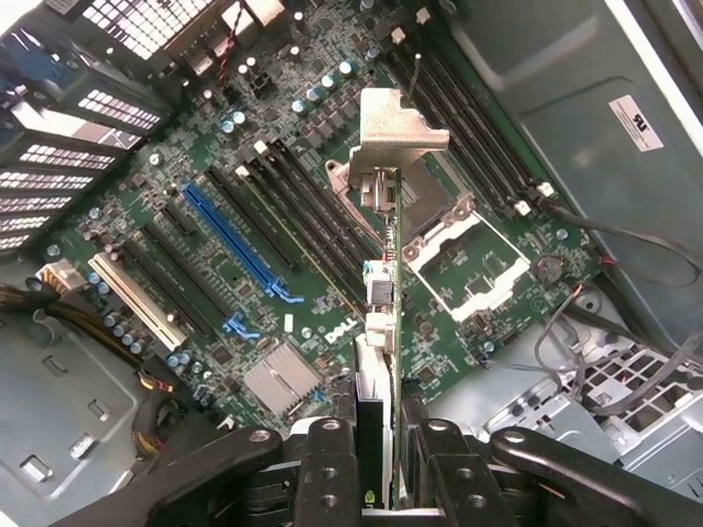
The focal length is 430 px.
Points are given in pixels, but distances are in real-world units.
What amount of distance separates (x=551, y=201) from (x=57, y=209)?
34.0 cm

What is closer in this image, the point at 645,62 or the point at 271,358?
the point at 645,62

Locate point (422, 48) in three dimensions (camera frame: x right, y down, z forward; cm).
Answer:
(4.9, -15.1, 29.5)

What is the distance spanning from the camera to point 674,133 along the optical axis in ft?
0.620

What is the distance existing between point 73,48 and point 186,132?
0.365ft

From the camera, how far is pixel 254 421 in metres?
0.338

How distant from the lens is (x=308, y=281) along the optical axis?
12.62 inches

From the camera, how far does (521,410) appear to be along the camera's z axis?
360 mm

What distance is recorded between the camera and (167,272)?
315 mm

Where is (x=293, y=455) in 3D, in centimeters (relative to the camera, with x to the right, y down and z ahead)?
(-1.3, 4.5, 10.3)

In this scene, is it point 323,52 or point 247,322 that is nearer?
point 323,52

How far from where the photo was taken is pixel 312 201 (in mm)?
309

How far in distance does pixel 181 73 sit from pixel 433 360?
27.1 cm

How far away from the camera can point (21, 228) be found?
277 mm

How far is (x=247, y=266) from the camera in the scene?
1.016 feet

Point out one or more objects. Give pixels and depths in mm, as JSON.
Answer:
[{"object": "green motherboard", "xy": [319, 331], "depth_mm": 327}]

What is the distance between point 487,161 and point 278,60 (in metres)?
0.161

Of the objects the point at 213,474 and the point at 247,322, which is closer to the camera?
the point at 213,474
